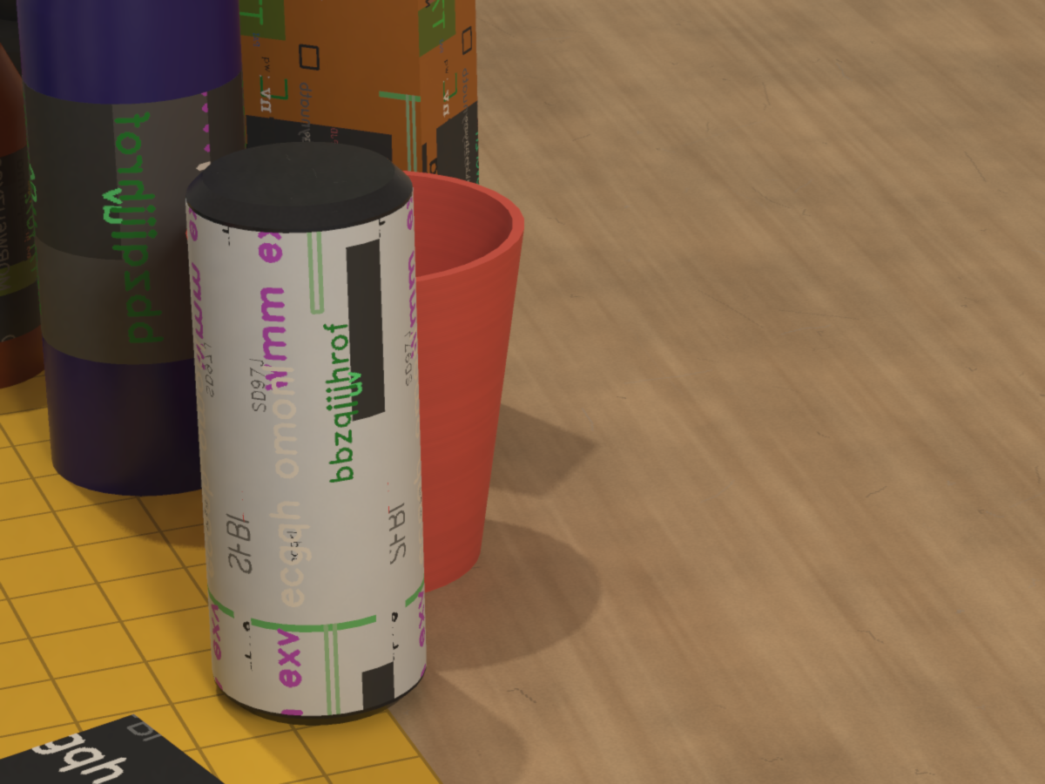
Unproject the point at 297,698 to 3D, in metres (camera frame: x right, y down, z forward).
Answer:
(-0.054, 0.074, 0.801)

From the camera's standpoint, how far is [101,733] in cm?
77.0

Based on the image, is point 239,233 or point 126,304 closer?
point 239,233

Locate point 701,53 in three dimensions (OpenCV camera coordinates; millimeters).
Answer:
(70, -132, 1301)

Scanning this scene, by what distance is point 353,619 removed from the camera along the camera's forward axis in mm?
794

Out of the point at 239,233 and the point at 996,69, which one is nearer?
the point at 239,233

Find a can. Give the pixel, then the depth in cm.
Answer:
[309,429], 77.3 cm

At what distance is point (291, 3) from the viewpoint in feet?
3.042

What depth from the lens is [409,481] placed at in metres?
0.795

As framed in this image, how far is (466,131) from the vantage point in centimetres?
95.3

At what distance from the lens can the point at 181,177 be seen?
89.7 centimetres

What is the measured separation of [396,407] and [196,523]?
0.148m

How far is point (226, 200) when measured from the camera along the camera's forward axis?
0.760 metres

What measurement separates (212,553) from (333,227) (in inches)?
3.74

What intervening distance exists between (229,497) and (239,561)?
0.64 inches

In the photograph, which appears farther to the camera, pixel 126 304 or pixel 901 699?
pixel 126 304

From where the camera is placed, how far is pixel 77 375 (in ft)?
3.026

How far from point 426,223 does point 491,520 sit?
0.084 metres
